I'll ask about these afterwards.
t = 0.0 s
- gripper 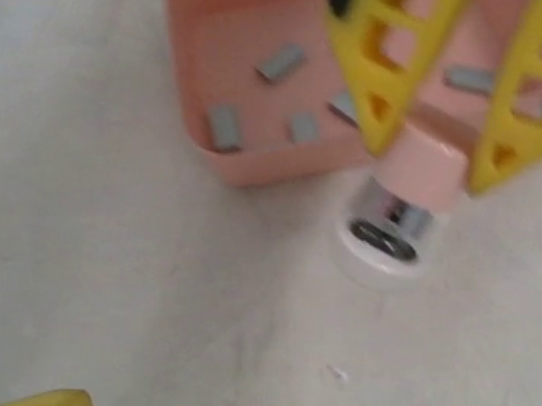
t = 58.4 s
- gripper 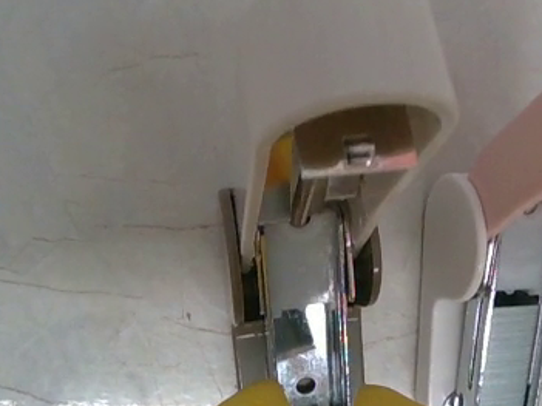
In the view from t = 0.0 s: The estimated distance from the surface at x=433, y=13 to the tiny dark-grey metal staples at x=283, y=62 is two hundred twenty millimetres.
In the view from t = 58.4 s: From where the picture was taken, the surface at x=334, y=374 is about one hundred eleven millimetres away.
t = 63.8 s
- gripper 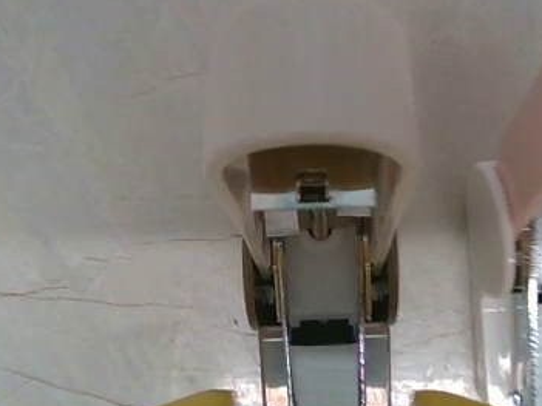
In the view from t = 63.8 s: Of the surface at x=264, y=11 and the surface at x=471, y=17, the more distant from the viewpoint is the surface at x=471, y=17.
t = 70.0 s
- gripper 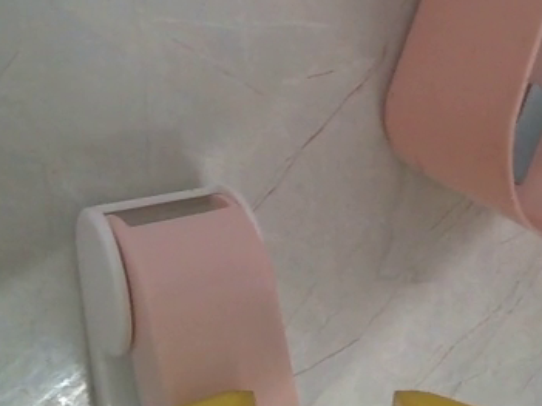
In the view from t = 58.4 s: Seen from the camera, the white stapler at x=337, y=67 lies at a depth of fifty-four millimetres.
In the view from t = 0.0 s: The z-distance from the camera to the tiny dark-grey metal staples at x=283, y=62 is three hundred thirty-three millimetres.
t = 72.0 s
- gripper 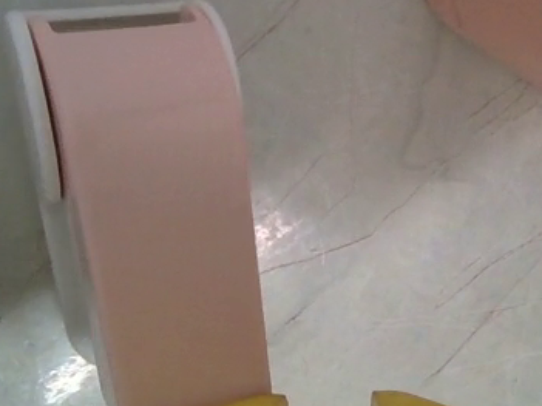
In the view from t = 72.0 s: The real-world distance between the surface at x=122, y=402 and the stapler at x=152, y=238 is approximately twenty-two millimetres.
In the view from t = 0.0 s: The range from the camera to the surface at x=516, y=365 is two hundred fifty-eight millimetres.
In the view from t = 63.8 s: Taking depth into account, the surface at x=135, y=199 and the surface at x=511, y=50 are eighty-three millimetres apart.
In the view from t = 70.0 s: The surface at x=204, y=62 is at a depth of one hundred twenty-one millimetres.
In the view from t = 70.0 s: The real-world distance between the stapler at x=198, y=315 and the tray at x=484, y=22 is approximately seventy-nine millimetres.
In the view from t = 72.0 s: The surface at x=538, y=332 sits one hundred seventy-two millimetres from the camera.
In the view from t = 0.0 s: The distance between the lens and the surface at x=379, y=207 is one hundred fifty millimetres.
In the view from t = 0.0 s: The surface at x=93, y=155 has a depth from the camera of three hundred twenty-six millimetres.
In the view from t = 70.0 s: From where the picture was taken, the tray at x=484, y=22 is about one hundred seventeen millimetres away.
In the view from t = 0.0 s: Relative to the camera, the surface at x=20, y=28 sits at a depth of three hundred seventy millimetres.
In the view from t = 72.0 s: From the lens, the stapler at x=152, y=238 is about seventy-six millimetres away.
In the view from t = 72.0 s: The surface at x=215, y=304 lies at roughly eighty-two millimetres from the camera.
